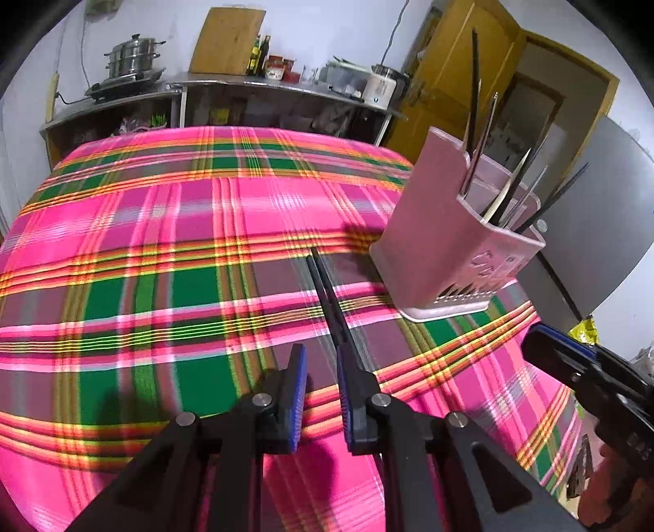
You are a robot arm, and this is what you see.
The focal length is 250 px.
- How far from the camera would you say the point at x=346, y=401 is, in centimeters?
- It's 8.2 centimeters away.
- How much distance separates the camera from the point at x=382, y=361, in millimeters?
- 179 millimeters.
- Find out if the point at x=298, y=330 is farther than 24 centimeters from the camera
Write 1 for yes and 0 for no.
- 0
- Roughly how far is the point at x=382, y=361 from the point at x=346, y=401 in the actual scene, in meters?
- roughly 0.105 meters
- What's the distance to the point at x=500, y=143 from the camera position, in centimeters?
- 255.3 centimeters or so.
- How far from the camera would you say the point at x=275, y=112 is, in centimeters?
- Its depth is about 117.0 centimeters.
